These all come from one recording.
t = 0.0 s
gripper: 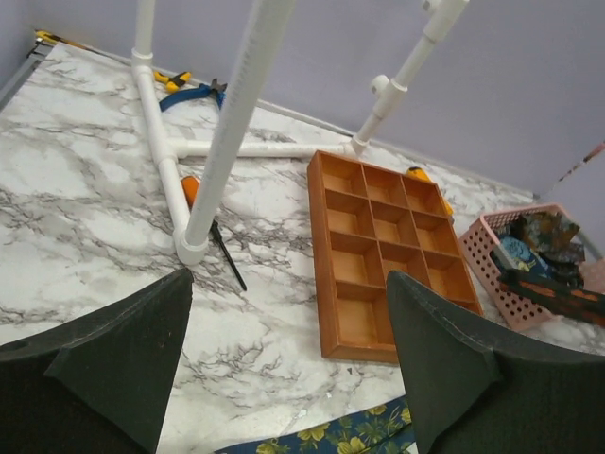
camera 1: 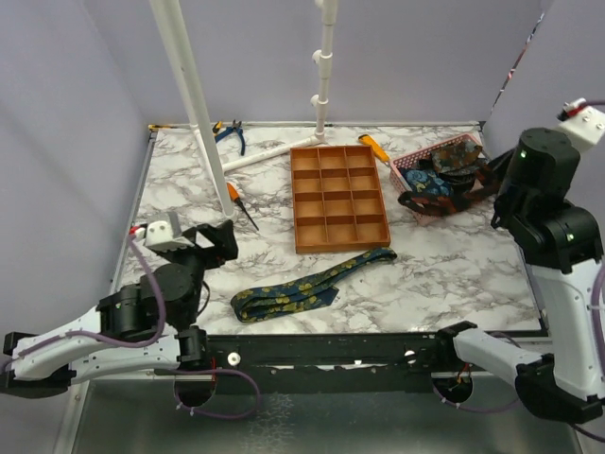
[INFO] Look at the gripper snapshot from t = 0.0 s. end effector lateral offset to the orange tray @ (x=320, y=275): 2.8 cm right
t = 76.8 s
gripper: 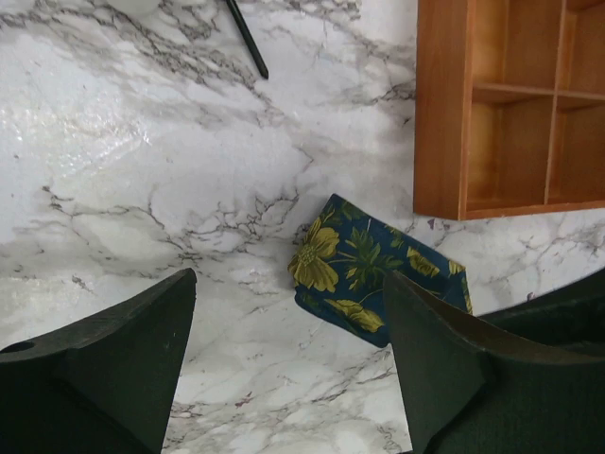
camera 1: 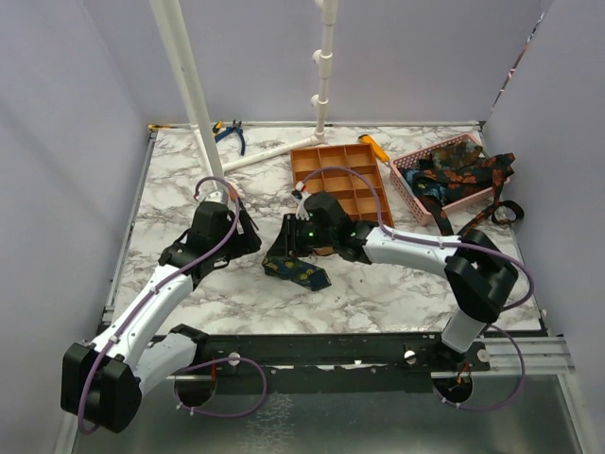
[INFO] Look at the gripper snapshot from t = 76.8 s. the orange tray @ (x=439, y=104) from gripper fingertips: 18.5 cm
